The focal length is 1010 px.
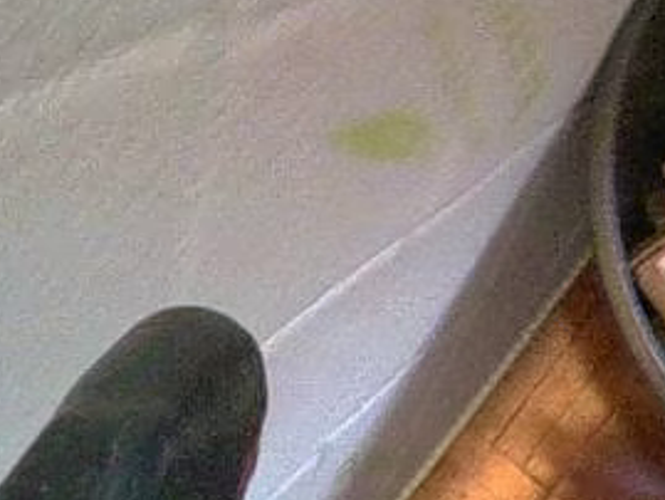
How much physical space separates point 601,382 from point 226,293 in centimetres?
40.3

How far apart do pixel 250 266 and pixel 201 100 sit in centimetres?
7.1

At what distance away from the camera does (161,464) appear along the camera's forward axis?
0.249 feet

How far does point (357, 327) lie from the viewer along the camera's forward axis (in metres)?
0.36

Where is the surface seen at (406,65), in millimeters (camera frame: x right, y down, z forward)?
(20, -48, 265)

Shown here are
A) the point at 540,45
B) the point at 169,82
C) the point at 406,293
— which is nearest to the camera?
the point at 169,82

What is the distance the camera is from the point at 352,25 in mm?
232

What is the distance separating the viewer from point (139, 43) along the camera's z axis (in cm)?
18.5

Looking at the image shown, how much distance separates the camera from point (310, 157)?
0.26 metres

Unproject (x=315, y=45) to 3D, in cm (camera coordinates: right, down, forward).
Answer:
(-0.3, -4.5, 22.6)

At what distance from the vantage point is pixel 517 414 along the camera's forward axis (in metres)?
0.62

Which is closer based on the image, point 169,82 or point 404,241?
point 169,82

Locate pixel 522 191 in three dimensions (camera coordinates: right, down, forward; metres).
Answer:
(0.079, -0.024, 0.408)

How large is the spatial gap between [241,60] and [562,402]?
1.506 feet

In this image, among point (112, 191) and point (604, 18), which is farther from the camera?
point (604, 18)

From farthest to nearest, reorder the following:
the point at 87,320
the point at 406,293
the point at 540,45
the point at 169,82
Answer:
the point at 406,293
the point at 540,45
the point at 87,320
the point at 169,82

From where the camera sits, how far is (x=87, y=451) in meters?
0.07

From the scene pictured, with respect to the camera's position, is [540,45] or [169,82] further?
[540,45]

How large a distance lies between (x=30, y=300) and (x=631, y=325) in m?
0.24

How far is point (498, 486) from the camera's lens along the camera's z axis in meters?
0.62

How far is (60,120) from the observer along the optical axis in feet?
0.60

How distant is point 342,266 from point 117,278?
10.4cm

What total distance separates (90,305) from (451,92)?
0.13 metres
